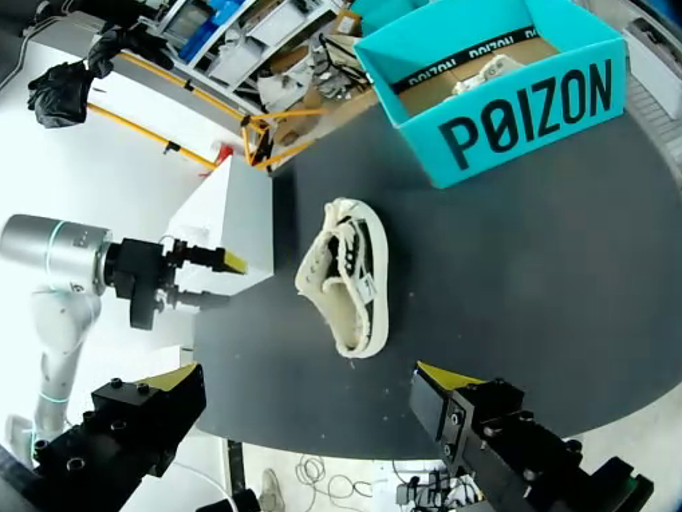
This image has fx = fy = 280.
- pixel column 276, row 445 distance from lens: 18 in
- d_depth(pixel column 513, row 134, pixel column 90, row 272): 3 in
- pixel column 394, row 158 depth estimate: 20 in
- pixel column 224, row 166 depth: 26 in
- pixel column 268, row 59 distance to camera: 82 in
